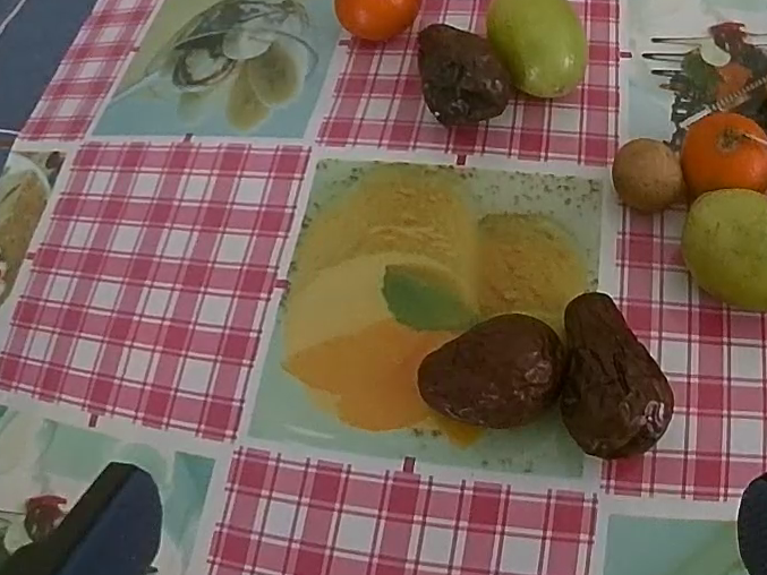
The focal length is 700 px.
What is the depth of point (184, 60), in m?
0.318
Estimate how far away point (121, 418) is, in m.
0.235
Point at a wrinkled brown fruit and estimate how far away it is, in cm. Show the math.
Pixel: (466, 84)
Edge pixels: (420, 79), (503, 66)
Span in the image = sqrt((503 - 420)^2 + (79 - 66)^2) = 84 px
True span: about 3.1 cm
Distance from the camera = focal length * true span / span in the image = 700 * 3.1 / 84 = 25.8 cm
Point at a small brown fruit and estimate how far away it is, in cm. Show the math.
Pixel: (648, 177)
Edge pixels: (638, 139), (656, 212)
Span in the image = sqrt((656 - 638)^2 + (212 - 139)^2) = 75 px
True span: about 2.7 cm
Distance from the camera = focal length * true span / span in the image = 700 * 2.7 / 75 = 25.2 cm
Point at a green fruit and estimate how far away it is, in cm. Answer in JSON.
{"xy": [749, 252], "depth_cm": 20.6}
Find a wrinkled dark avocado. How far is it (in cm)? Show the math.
Pixel: (616, 401)
Edge pixels: (560, 410), (646, 349)
Span in the image = sqrt((646 - 560)^2 + (410 - 349)^2) = 105 px
True span: about 3.1 cm
Distance from the camera = focal length * true span / span in the image = 700 * 3.1 / 105 = 20.7 cm
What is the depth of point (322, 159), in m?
0.277
